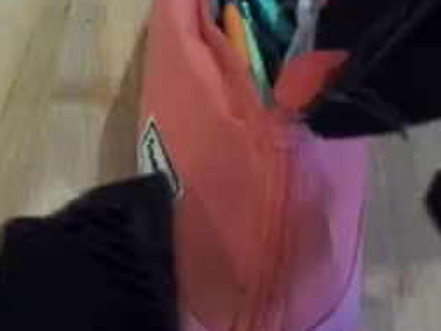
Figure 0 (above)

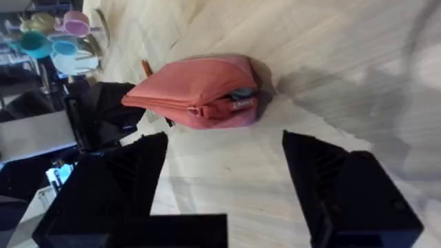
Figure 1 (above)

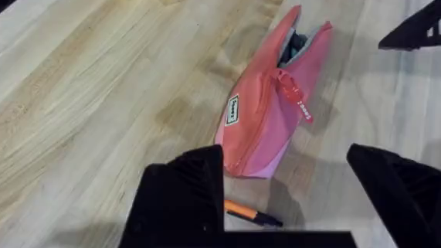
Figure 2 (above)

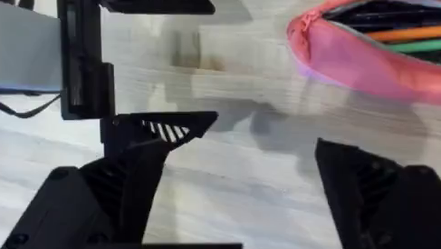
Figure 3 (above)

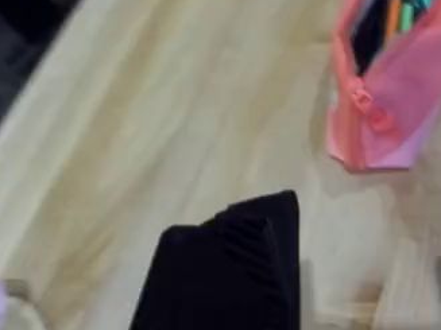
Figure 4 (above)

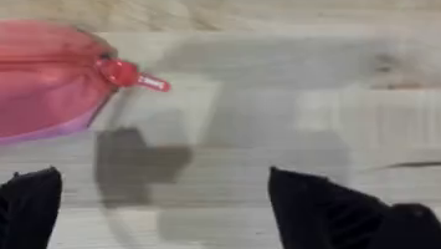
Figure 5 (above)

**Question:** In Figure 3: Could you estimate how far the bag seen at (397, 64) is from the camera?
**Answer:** 27.9 centimeters.

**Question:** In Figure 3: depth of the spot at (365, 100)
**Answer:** 36.8 centimeters.

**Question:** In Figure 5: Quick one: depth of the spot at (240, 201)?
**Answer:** 36.4 centimeters.

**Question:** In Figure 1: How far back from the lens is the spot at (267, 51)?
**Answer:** 25.6 centimeters.

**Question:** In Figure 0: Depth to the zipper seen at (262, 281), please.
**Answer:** 19.7 centimeters.

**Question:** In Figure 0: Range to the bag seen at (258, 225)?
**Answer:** 19.0 centimeters.

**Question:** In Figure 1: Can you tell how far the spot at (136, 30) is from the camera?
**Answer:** 49.7 centimeters.

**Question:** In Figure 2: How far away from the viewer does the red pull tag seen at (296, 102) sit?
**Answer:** 29.9 centimeters.

